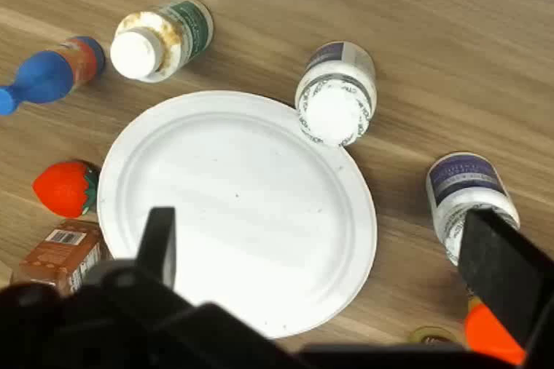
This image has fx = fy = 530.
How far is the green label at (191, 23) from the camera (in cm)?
32.6
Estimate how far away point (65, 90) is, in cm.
35.4
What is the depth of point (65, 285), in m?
0.404
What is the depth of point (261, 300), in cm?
45.1
